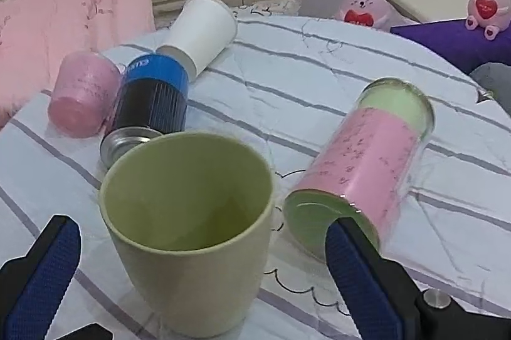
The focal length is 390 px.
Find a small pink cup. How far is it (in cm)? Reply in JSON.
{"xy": [87, 84], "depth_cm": 35.8}
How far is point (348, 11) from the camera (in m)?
0.676
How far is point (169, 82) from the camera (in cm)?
33.1
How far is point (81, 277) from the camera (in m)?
0.244
